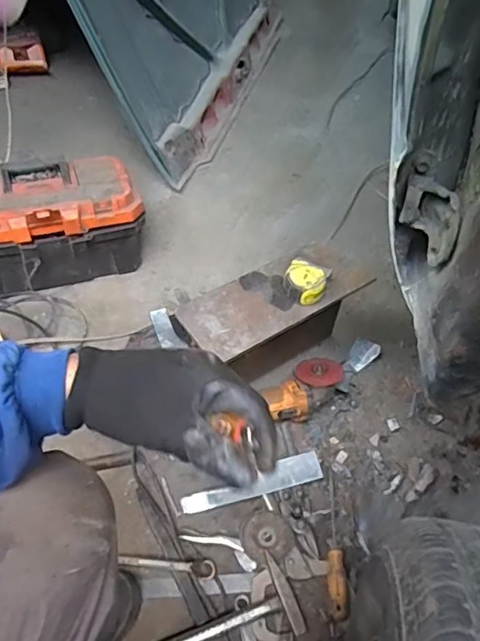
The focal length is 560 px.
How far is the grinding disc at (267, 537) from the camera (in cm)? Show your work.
Edge pixels: (248, 518), (285, 556)
Actual size ~ 8.4 cm
Size in pixels = sqrt((285 - 248)**2 + (556 - 518)**2) = 53 px
Distance = focal length * actual size / size in pixels = 560 * 8.4 / 53 = 88.8 cm
